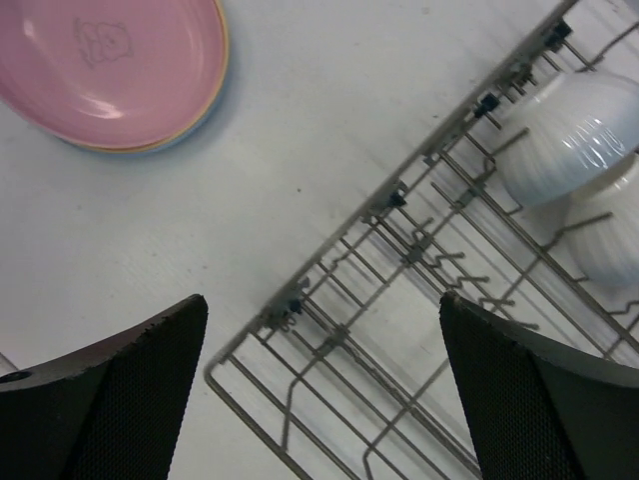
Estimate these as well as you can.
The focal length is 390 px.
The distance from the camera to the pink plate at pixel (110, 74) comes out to 0.37 m.
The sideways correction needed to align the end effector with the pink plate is 0.21 m to the left.
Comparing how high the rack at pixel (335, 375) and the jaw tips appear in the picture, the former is lower.
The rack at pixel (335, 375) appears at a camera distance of 0.38 m.
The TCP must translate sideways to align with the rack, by 0.01 m to the right.
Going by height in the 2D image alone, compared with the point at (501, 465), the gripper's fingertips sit higher.
